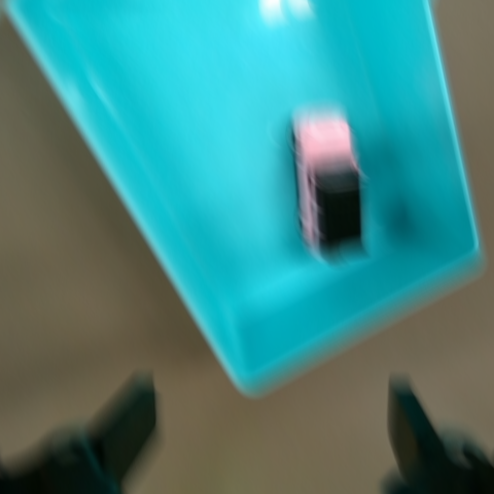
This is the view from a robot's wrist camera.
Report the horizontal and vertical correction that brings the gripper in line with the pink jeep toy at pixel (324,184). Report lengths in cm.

3.0 cm to the right and 9.3 cm up

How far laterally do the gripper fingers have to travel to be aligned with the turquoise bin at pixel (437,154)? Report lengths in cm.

12.5 cm to the right

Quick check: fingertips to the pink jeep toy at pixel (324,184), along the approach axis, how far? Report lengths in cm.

about 18.8 cm

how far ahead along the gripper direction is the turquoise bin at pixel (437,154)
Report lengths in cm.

about 18.3 cm

